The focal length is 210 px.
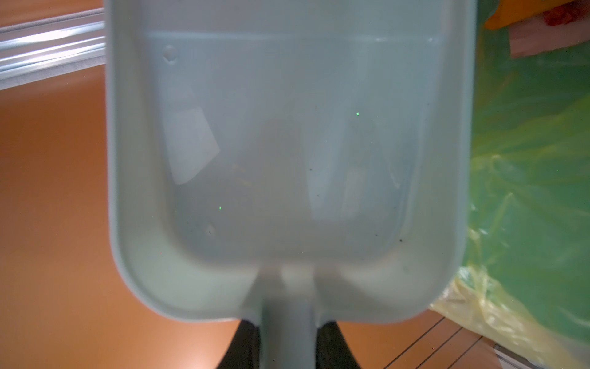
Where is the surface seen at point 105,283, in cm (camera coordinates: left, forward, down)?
(26.6, 30.1, 14.0)

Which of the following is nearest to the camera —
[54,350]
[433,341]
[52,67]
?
[54,350]

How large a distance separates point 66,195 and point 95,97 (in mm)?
147

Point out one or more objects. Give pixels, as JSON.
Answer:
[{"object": "dustpan", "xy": [287, 160]}]

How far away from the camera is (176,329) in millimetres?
316

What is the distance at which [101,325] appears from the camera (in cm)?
29.4

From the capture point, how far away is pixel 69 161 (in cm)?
30.7

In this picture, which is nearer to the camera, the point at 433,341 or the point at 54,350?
the point at 54,350

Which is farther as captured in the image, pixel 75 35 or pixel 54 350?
pixel 75 35

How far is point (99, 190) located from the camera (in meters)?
0.312

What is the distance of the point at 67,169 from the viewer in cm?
30.5

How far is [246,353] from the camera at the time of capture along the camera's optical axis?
0.063 m

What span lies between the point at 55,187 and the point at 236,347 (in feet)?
1.314

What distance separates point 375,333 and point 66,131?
0.577m

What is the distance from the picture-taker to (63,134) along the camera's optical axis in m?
0.309

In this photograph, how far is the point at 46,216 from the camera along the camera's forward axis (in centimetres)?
29.3

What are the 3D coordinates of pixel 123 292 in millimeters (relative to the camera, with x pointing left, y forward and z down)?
(242, 305, 154)

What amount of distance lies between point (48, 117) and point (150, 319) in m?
0.320
